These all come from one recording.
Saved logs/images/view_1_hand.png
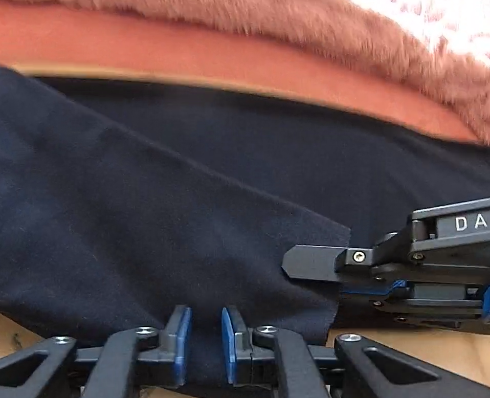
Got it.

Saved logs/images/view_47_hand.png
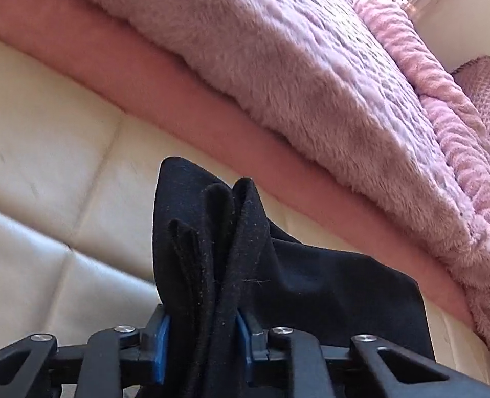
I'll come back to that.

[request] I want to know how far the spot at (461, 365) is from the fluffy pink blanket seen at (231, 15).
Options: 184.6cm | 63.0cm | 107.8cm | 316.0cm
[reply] 63.0cm
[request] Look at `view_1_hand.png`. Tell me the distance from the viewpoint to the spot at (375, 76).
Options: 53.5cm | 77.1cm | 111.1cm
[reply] 53.5cm
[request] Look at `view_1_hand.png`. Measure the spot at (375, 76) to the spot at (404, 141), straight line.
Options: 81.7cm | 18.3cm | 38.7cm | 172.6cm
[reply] 18.3cm
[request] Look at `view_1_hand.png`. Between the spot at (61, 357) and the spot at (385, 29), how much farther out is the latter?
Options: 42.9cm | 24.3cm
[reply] 42.9cm
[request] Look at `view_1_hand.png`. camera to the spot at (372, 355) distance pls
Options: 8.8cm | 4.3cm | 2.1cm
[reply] 8.8cm
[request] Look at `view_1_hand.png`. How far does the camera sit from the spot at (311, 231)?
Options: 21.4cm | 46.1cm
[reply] 21.4cm
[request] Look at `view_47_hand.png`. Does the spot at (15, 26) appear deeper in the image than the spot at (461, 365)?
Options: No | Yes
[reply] No
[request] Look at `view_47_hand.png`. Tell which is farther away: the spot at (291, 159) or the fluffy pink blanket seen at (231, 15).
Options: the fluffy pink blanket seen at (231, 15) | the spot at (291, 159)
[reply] the spot at (291, 159)
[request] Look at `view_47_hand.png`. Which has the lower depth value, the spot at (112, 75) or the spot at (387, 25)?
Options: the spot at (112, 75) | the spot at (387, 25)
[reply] the spot at (112, 75)
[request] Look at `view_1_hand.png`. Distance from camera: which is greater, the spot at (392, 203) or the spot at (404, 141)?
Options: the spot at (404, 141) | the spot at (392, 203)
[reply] the spot at (404, 141)
